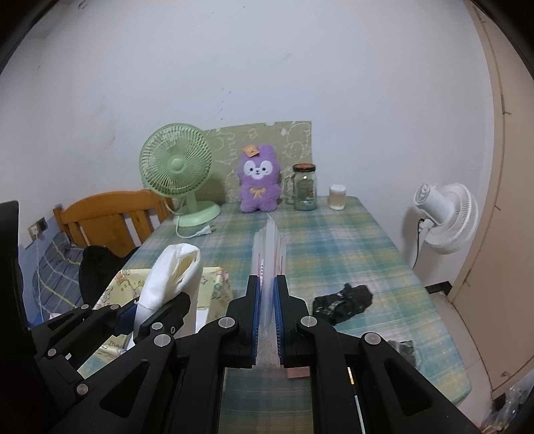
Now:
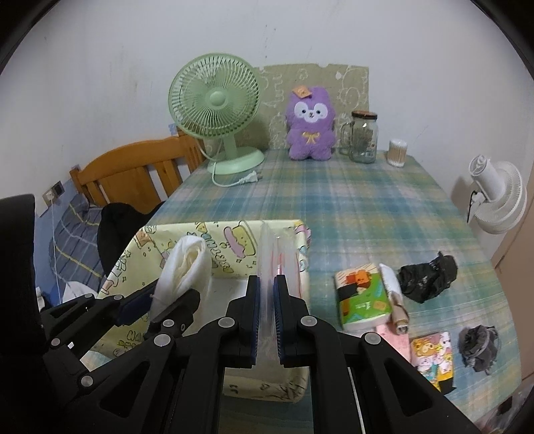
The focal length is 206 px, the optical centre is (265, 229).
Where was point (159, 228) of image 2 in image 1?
[132, 271]
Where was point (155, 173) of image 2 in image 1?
[129, 221]
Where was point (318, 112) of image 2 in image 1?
[263, 169]
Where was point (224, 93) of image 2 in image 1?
[182, 160]
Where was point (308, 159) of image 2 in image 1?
[256, 211]
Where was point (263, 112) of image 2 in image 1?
[220, 169]
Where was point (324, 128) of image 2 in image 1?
[269, 183]
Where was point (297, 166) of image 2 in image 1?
[246, 218]
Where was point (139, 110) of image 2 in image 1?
[116, 162]
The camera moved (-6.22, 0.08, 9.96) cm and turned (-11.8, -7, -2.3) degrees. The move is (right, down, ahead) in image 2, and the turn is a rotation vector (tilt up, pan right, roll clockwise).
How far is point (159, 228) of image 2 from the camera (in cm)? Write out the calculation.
Same point in image 1: (132, 271)
Lens distortion: too large to triangulate
Depth ≈ 21.8 cm
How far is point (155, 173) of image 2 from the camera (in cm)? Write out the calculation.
Same point in image 1: (129, 221)
Lens distortion: too large to triangulate
Depth ≈ 75.2 cm
